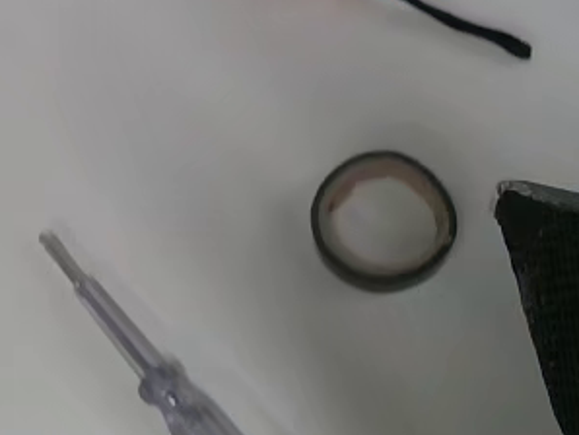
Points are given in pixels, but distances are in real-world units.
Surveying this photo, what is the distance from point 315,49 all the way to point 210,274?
0.287 feet

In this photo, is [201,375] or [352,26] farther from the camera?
[352,26]

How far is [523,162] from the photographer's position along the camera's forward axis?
0.247m

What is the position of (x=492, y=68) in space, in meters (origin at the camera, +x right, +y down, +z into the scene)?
(0.066, -0.049, 0.259)

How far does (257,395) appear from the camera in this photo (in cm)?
23.0

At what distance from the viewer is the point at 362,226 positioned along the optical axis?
24.4 cm

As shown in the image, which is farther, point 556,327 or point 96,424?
point 96,424

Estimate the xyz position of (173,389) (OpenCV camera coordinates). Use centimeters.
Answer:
(-3.4, 5.1, 23.0)

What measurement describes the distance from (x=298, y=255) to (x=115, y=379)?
6.8 centimetres

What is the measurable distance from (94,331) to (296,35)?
0.123 meters

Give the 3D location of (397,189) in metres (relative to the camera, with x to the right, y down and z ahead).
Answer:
(0.033, -0.009, 0.247)

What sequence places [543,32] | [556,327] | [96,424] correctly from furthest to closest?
1. [543,32]
2. [96,424]
3. [556,327]

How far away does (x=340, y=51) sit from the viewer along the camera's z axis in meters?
0.267

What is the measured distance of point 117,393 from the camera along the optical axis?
232 mm

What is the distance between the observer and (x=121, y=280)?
9.62 inches

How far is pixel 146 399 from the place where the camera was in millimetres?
230

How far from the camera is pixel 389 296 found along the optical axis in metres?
0.237

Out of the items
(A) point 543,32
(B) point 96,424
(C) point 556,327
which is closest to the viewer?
(C) point 556,327

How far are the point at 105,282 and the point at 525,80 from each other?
150mm

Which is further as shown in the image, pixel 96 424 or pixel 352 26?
pixel 352 26

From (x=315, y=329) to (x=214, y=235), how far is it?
0.043 metres

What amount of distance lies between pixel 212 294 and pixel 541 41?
0.443 feet

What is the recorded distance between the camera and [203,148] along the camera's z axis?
259mm
